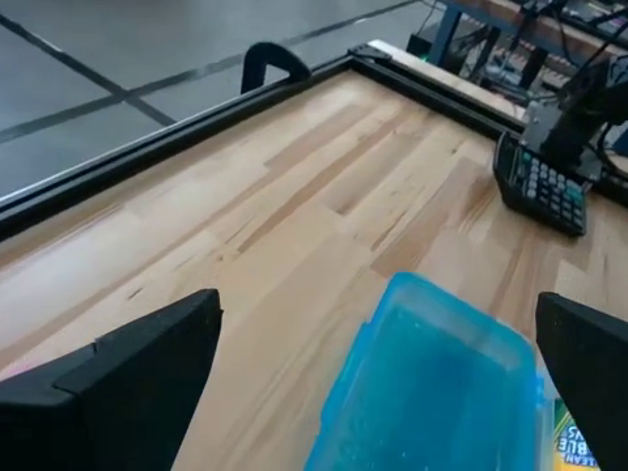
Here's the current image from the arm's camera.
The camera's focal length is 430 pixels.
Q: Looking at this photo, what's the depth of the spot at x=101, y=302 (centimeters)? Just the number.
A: 33.1
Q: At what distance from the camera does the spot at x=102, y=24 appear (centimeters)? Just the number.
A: 271.6
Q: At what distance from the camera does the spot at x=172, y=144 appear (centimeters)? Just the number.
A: 45.9
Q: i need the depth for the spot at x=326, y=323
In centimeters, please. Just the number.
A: 35.2
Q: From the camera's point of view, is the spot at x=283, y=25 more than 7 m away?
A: nope
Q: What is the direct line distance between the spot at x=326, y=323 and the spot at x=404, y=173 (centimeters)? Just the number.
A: 25.9
